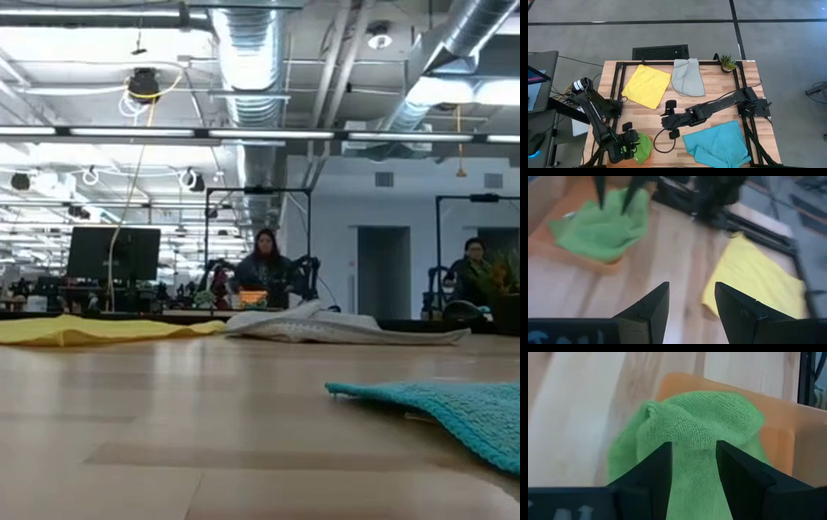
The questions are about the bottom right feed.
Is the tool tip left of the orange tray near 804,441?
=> Yes
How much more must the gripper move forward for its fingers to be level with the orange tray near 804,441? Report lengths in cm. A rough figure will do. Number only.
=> 10
